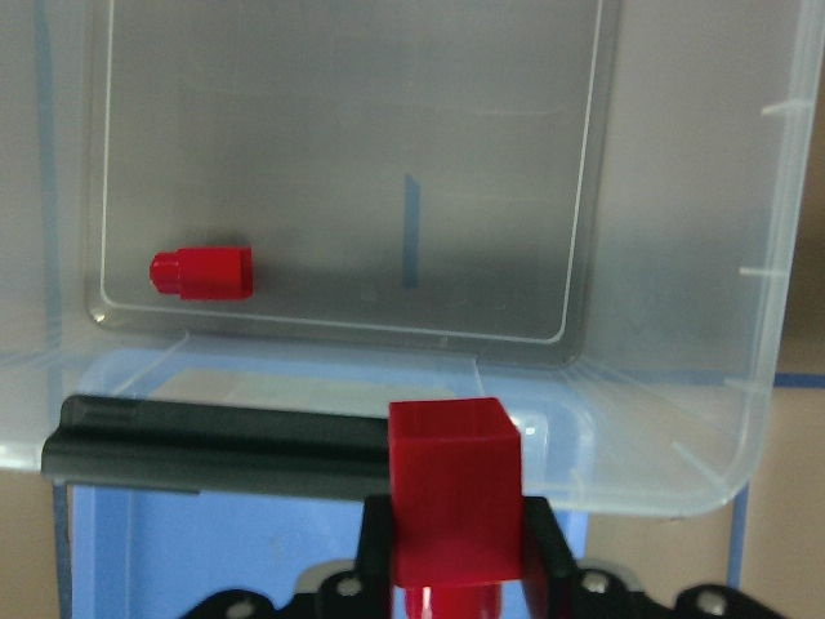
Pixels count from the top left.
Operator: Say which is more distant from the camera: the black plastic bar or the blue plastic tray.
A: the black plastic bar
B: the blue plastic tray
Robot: B: the blue plastic tray
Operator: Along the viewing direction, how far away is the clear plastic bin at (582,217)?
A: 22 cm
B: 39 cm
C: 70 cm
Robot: B: 39 cm
